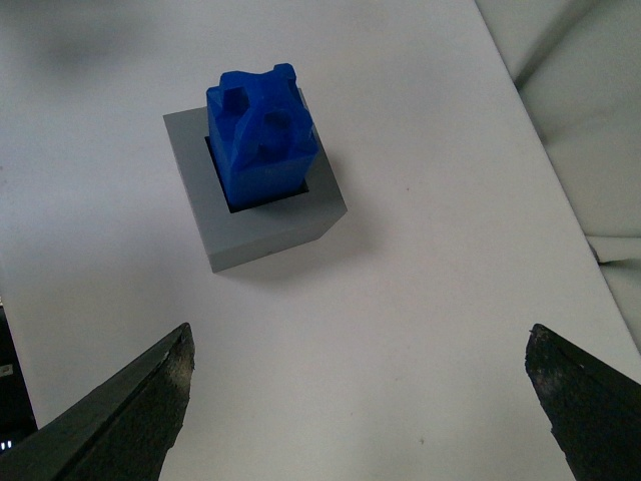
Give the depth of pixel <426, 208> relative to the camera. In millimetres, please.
About 367 millimetres
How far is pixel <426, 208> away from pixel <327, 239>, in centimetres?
About 10.1 centimetres
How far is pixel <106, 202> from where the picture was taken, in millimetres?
About 298 millimetres
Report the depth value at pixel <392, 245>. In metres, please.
About 0.350 metres
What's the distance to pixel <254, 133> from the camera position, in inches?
About 6.8 inches
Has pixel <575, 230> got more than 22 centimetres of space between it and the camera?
Yes
